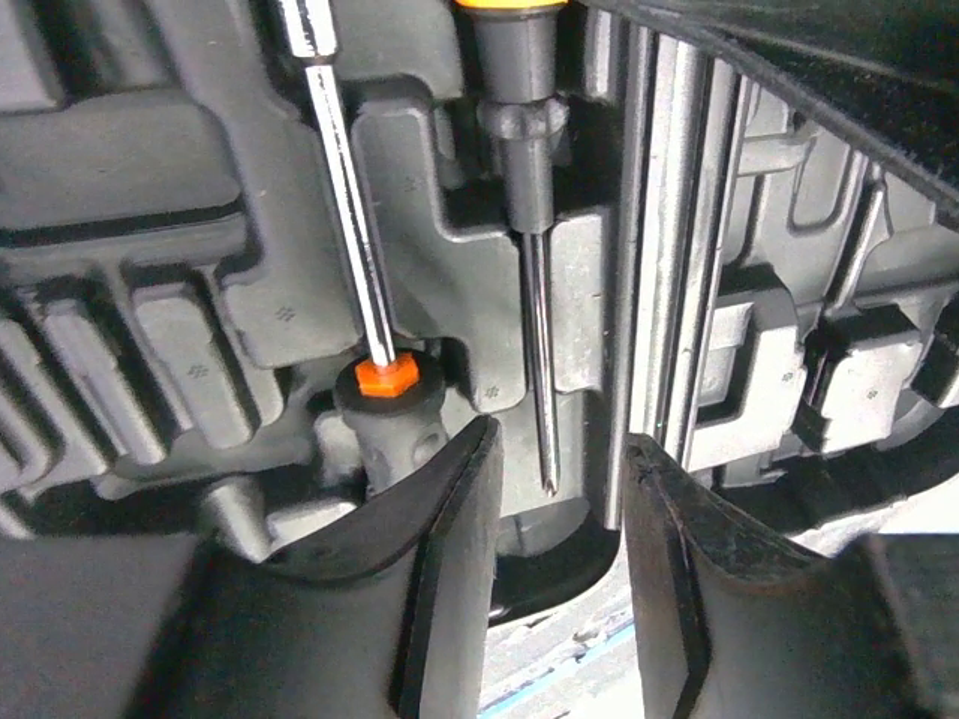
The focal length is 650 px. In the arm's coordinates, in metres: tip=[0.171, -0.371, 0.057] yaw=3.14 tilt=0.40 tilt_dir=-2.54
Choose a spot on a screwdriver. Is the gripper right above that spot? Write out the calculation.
Screwdriver: pixel (522, 108)
Going straight down, the gripper lands at: (538, 398)
Gap right in the picture ≈ -0.001 m
Gap up in the picture ≈ 0.070 m
Picture right, in the arm's axes = (cos(yaw), sin(yaw)) = (cos(3.14), sin(3.14)) = (-1.000, 0.002)
Picture up, in the arm's axes = (-sin(yaw), cos(yaw)) = (-0.002, -1.000)
Move = gap right * picture right + gap up * picture up = -0.001 * (-1.000, 0.002) + 0.070 * (-0.002, -1.000) = (0.001, -0.070) m
Goal = tip + move = (0.171, -0.371) + (0.001, -0.070) = (0.172, -0.441) m
Length of the move = sqrt(0.001^2 + (-0.070)^2) = 0.070 m
Lined up (within 0.02 m)? 0.070 >= 0.02, so no
